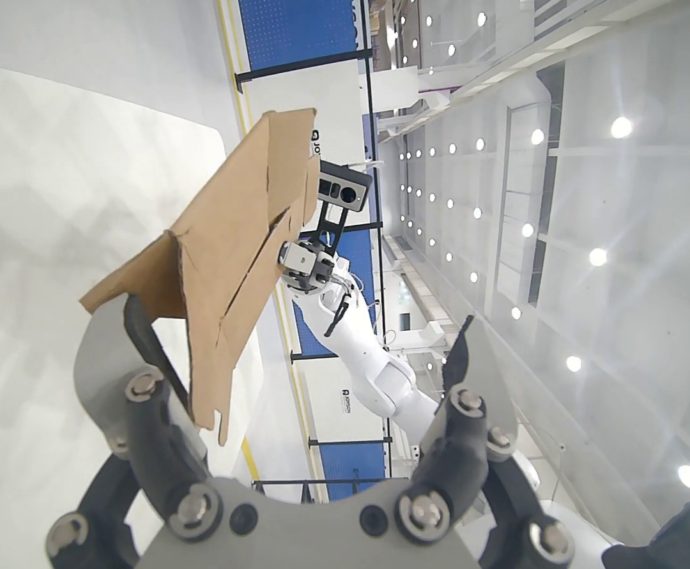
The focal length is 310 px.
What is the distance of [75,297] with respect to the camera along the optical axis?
0.756 ft

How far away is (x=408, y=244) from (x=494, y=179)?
2530 millimetres

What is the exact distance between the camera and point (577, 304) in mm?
3733

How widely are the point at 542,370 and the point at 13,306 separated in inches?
207.50

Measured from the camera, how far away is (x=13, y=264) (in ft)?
0.590

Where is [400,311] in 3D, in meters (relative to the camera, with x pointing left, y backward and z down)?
(-1.105, -6.311, 0.559)

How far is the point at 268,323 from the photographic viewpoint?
295.2cm

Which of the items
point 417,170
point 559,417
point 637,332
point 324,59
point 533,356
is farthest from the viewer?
point 417,170

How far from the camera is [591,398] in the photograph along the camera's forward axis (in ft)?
11.850

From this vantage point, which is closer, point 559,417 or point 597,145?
point 597,145

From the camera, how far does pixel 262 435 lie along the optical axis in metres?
2.301

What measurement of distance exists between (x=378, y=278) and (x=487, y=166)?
3118 mm

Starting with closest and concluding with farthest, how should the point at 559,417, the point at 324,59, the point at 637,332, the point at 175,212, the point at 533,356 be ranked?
the point at 175,212
the point at 324,59
the point at 637,332
the point at 559,417
the point at 533,356

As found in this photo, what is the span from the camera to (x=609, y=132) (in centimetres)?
310.0

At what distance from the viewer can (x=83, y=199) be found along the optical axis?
24.9 centimetres

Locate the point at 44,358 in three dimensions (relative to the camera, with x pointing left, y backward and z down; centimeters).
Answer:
(22.4, -19.5, 5.4)

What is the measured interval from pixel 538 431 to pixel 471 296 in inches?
95.80

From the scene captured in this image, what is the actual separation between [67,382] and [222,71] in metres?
2.891

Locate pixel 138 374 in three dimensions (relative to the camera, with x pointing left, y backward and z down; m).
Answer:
(0.054, -0.072, 0.023)

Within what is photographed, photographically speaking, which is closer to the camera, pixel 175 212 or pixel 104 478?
pixel 104 478

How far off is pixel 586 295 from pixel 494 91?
10.059ft

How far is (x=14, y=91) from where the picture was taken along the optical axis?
7.35 inches

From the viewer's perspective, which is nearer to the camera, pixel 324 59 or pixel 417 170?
pixel 324 59
